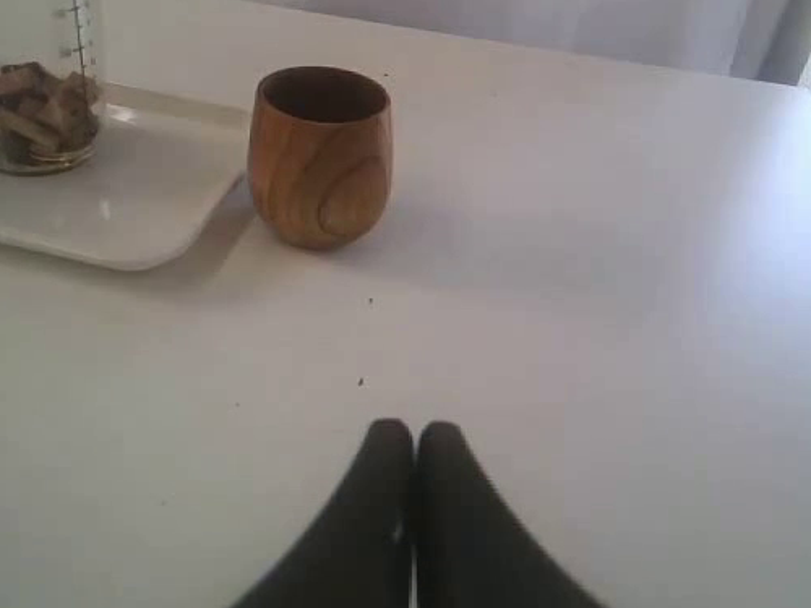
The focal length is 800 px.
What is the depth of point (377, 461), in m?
0.102
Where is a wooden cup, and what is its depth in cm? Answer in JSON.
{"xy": [320, 154], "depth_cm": 37.5}
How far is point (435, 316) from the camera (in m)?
0.385
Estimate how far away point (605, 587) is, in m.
0.275
